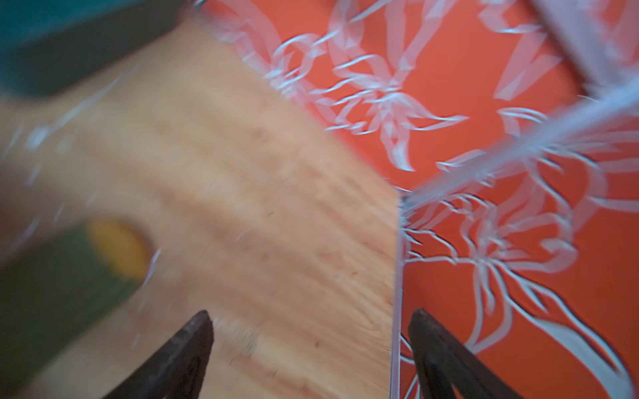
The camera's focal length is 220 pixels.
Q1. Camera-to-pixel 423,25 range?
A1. Approximately 39.2 cm

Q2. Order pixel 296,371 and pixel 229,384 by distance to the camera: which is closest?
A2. Pixel 229,384

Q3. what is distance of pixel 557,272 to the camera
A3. Approximately 31.9 cm

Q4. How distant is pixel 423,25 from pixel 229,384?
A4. Approximately 56.8 cm

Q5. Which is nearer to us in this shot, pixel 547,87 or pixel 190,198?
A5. Pixel 190,198

